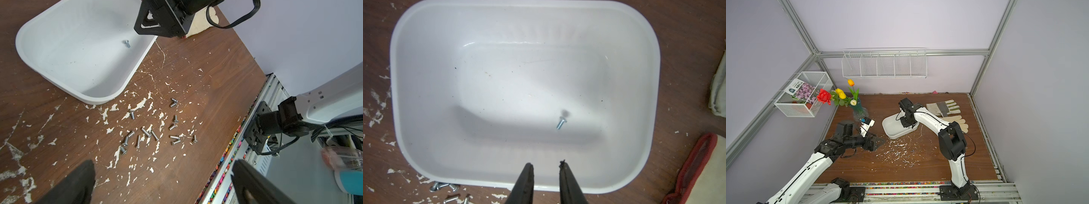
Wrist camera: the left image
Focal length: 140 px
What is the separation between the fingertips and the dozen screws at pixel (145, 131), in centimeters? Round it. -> 20 centimeters.
